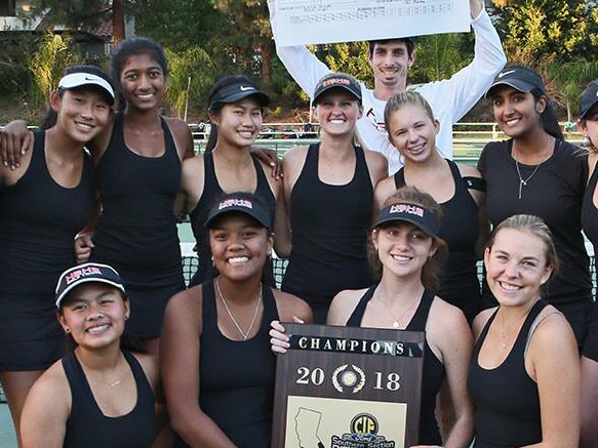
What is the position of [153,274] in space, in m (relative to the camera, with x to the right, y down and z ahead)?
(-0.64, 0.22, 4.71)

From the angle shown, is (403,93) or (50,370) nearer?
(50,370)

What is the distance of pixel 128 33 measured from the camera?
129 feet

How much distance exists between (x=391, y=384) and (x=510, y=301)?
0.51 metres

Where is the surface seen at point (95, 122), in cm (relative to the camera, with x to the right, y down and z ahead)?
(-81, -40, 436)

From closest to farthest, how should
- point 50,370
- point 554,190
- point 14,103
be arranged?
point 50,370 → point 554,190 → point 14,103

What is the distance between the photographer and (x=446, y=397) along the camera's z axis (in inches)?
161

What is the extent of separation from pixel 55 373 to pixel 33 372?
25.9 inches

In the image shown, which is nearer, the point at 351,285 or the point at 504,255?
the point at 504,255

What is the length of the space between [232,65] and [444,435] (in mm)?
34609

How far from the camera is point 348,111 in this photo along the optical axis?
4.64 meters

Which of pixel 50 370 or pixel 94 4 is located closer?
pixel 50 370

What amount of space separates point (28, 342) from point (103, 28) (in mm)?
40535

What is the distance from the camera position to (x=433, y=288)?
13.7ft

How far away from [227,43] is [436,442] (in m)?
34.7

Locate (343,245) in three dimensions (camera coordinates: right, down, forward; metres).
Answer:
(0.19, 0.09, 4.65)

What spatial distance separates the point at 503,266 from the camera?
374cm

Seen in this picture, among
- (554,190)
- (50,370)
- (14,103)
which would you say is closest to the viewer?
(50,370)

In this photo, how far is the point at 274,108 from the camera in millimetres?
37374

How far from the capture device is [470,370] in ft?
12.7

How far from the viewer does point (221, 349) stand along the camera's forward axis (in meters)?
3.95

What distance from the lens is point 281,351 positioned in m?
3.86

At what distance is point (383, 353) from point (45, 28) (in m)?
37.1
